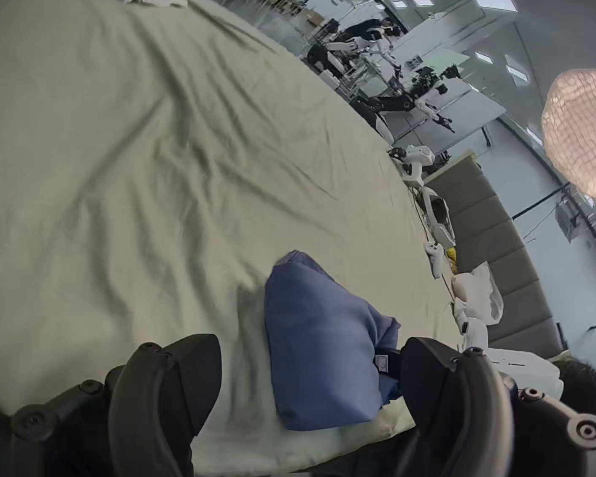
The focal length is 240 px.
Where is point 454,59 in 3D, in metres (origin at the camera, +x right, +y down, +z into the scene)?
(2.458, -2.899, 2.562)

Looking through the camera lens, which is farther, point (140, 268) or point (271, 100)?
point (271, 100)

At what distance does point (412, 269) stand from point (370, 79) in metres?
4.521

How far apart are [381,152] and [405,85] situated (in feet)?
7.631

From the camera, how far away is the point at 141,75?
215mm

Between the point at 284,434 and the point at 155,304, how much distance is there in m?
0.144

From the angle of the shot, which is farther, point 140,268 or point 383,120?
point 383,120

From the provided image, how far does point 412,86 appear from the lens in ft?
7.349

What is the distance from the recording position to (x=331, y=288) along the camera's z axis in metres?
0.206

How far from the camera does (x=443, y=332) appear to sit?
0.516 meters

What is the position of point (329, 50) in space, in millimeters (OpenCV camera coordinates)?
(455, -3051, 3084)

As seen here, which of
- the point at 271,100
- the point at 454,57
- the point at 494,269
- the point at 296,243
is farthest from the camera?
the point at 454,57

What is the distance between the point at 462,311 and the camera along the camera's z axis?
0.655 m

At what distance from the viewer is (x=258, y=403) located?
0.515 feet

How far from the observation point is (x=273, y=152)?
1.096 feet

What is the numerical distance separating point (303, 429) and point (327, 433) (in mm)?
53

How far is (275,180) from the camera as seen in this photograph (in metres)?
0.307

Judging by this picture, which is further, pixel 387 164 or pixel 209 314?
pixel 387 164

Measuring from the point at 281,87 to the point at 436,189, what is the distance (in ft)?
3.620

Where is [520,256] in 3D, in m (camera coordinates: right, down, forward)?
(0.927, 0.080, 0.709)

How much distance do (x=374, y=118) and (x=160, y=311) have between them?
2811 millimetres

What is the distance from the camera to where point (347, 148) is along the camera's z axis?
583 millimetres

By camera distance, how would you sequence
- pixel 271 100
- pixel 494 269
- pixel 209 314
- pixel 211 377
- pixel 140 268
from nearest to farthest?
pixel 211 377, pixel 140 268, pixel 209 314, pixel 271 100, pixel 494 269
